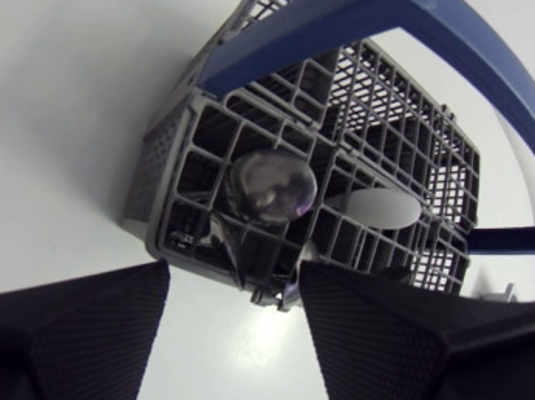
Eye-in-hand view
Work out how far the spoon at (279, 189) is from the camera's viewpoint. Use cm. Approximately 12.2 cm
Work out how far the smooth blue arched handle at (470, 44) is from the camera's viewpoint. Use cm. Approximately 6.2 cm
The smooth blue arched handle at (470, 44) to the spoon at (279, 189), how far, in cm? Approximately 7.9 cm
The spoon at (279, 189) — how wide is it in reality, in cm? Approximately 3.3 cm
